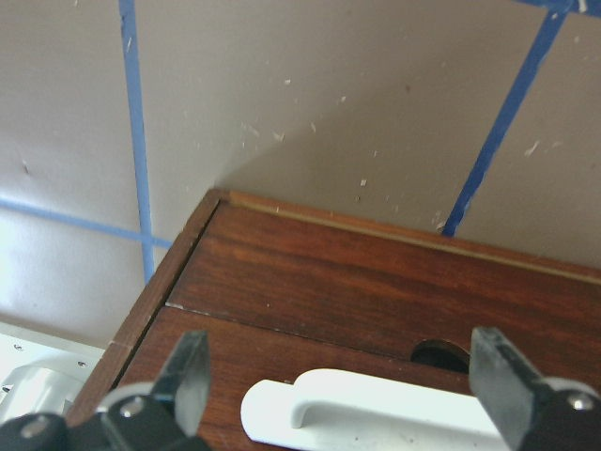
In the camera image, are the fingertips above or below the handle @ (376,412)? above
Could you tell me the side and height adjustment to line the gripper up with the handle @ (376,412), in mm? right by 16, down by 43
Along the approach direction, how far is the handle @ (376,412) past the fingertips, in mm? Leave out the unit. 14
